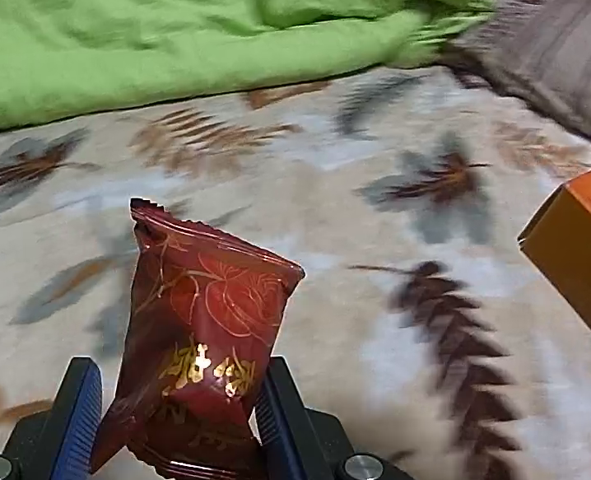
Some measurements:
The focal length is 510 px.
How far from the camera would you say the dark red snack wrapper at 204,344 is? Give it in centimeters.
10 centimeters
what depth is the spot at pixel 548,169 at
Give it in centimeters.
46 centimeters
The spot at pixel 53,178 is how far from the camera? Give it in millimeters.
384 millimeters
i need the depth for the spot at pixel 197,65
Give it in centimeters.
52 centimeters
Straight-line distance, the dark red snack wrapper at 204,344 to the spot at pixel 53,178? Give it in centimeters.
34 centimeters
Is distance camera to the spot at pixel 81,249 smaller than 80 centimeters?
yes
